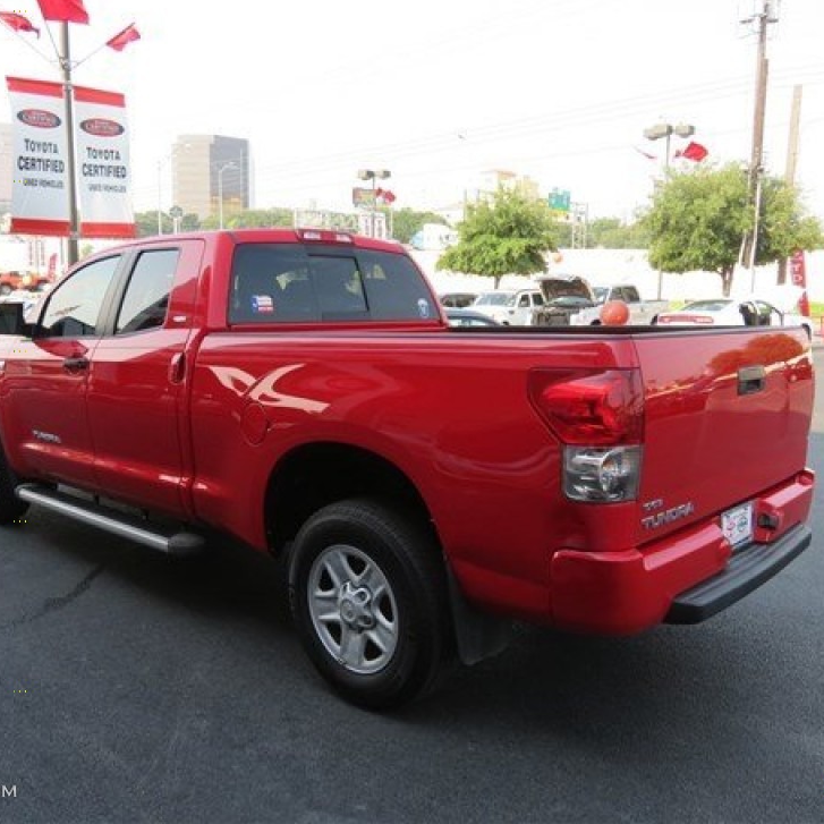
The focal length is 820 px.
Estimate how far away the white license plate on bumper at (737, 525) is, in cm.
324.1
